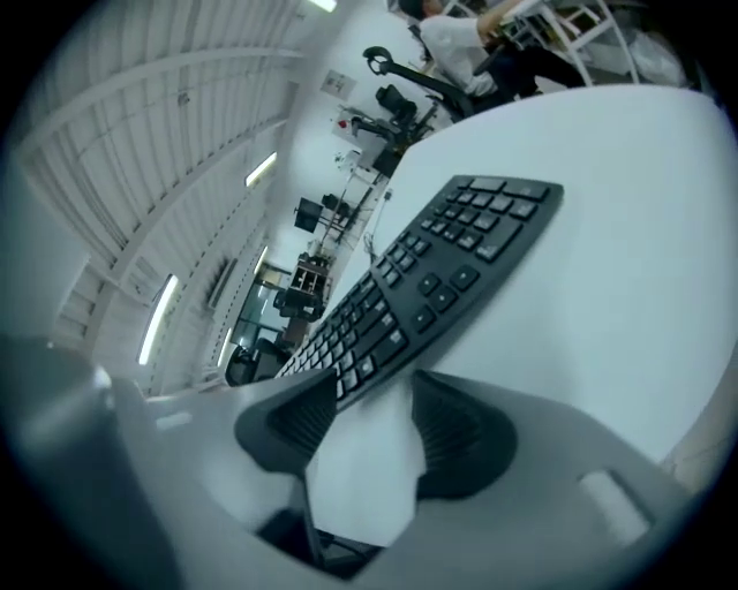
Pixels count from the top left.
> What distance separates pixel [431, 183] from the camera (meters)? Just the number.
0.243
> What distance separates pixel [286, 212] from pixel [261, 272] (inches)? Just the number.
83.1
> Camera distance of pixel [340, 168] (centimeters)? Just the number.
290.3
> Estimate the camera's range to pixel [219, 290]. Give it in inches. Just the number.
130.0
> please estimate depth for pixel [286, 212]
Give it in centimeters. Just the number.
502.1
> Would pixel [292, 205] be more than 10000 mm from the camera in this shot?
No.
